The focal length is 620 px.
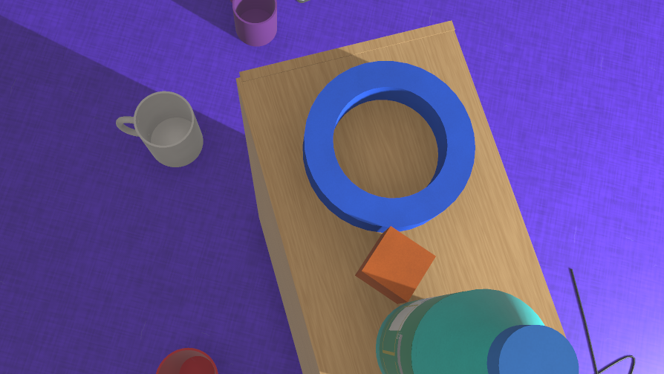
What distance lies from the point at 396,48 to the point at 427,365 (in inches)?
9.85

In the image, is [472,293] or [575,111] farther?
[575,111]

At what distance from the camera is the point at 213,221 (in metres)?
0.978

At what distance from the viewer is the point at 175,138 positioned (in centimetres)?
99.8

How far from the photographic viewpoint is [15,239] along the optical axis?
94.6 cm

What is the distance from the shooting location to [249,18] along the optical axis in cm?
105.5

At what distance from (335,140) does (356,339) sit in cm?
13.5

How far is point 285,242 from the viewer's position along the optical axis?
0.408 m

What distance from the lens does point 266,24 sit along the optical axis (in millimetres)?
985

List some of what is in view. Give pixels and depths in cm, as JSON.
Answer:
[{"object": "cube", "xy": [395, 265], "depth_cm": 37.7}, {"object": "mug", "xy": [166, 128], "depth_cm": 100.0}]

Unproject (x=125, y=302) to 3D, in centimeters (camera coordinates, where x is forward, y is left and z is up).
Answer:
(93.9, 31.6, -17.6)

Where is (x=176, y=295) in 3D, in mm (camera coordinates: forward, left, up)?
(948, 240, -167)

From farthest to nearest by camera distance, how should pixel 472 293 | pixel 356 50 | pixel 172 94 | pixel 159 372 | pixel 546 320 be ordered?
pixel 172 94, pixel 159 372, pixel 356 50, pixel 546 320, pixel 472 293

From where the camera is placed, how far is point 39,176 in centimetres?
97.0

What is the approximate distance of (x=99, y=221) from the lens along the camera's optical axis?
96.3cm

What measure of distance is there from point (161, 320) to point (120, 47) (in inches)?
17.84

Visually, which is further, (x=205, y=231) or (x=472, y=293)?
(x=205, y=231)

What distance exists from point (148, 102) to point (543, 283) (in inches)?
26.43
